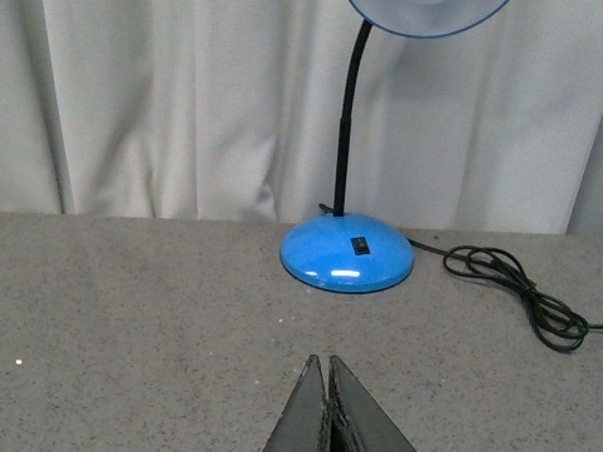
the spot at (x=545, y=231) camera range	0.627 meters
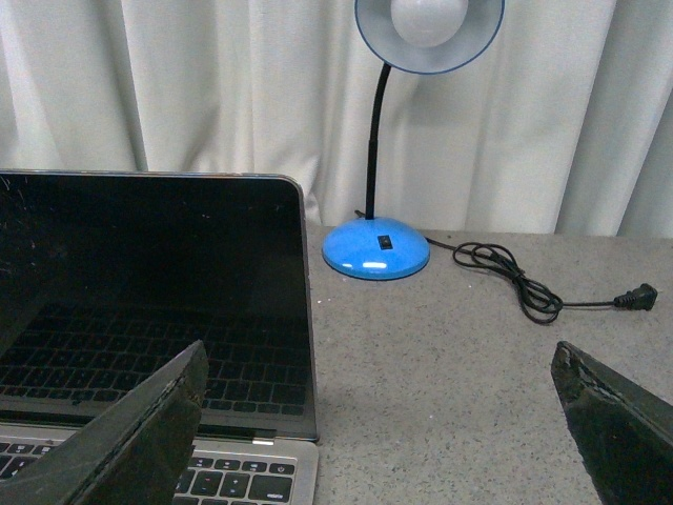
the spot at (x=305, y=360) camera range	0.265 meters
